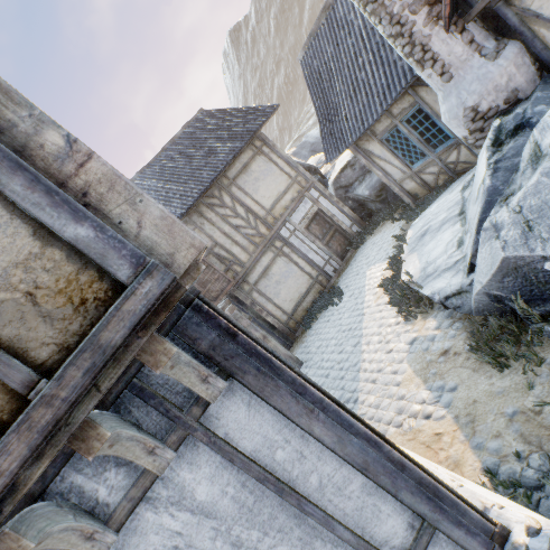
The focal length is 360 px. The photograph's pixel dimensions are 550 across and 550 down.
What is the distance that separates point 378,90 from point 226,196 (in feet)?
19.6

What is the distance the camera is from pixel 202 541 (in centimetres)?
200

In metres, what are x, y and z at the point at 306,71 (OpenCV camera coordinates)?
(1.00, -6.76, 12.52)

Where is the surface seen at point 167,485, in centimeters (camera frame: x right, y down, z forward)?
(-63, 124, 200)

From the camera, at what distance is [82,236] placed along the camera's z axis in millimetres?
1494

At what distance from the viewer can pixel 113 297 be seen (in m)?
1.53

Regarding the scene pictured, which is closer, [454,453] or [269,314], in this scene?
[454,453]

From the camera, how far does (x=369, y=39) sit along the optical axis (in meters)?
9.77

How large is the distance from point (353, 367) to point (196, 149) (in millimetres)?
10754

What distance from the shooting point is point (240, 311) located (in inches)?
417

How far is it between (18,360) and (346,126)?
11.1 metres

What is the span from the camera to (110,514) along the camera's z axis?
6.10ft

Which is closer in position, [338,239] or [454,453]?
[454,453]

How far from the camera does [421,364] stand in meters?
6.42

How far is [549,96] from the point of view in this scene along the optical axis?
6637 mm

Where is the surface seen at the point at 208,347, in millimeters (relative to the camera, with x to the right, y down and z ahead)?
(-409, 450, 2150)

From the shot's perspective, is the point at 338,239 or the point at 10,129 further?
the point at 338,239

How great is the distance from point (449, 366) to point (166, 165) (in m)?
12.9

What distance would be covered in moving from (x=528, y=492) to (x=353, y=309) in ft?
23.1

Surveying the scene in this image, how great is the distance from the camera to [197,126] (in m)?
16.0

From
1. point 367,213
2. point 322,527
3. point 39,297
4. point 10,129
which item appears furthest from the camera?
point 367,213

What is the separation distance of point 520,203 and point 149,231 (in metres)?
4.84

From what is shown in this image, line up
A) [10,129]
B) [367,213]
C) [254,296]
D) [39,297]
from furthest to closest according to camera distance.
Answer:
[367,213]
[254,296]
[10,129]
[39,297]
